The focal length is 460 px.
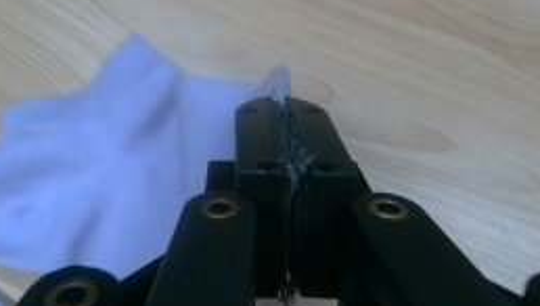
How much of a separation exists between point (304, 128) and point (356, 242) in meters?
0.027

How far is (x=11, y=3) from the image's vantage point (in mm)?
203

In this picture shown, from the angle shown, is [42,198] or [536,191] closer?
[42,198]

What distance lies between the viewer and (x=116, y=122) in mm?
172

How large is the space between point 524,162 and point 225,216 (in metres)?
0.157

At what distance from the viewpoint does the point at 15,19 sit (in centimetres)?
20.0

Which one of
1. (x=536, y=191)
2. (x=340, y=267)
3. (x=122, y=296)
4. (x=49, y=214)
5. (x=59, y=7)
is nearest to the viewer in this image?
(x=122, y=296)

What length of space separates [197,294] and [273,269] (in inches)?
1.14

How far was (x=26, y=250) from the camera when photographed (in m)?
0.157

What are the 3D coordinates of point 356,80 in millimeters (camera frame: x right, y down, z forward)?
(37, -31, 196)

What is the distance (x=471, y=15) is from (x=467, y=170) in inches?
3.03

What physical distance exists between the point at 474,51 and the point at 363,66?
50 mm

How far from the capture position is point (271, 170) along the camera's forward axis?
0.080 metres

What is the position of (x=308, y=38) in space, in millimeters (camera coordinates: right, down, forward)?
(17, -51, 203)

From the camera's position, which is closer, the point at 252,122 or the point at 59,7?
the point at 252,122

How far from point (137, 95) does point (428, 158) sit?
0.117 meters

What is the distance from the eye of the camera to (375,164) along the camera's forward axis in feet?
0.601

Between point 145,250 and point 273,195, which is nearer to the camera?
point 273,195

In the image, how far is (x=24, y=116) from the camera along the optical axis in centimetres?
17.0

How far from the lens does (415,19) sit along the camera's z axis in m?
0.210

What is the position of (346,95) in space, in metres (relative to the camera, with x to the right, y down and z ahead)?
(0.032, -0.024, 0.193)

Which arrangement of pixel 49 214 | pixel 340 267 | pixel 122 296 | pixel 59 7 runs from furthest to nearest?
1. pixel 59 7
2. pixel 49 214
3. pixel 340 267
4. pixel 122 296

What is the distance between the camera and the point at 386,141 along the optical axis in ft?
0.613
